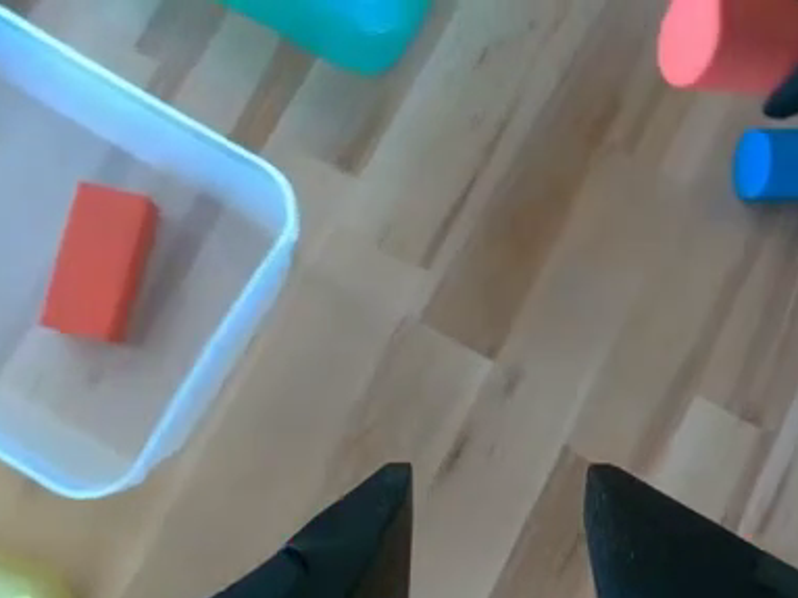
| L/R of the teal bin at x=344, y=34 w.r.t. gripper | Left. |
| gripper line to the teal bin at x=344, y=34, vertical (wrist cam) | 9 centimeters up. |
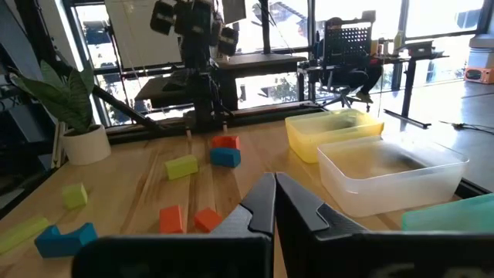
| L/R of the yellow-green block at x=182, y=166 w.r.t. gripper | Left. |
| gripper line to the teal bin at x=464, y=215, vertical (wrist cam) | 12 centimeters down. |
